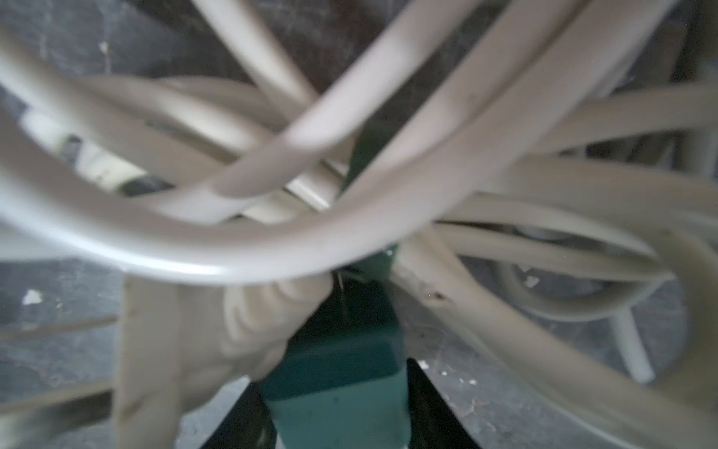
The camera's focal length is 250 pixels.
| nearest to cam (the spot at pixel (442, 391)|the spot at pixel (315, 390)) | the spot at pixel (315, 390) |
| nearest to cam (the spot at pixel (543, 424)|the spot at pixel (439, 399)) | the spot at pixel (439, 399) |
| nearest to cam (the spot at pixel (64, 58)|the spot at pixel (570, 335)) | the spot at pixel (64, 58) |
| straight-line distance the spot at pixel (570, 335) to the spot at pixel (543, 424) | 0.046 m |
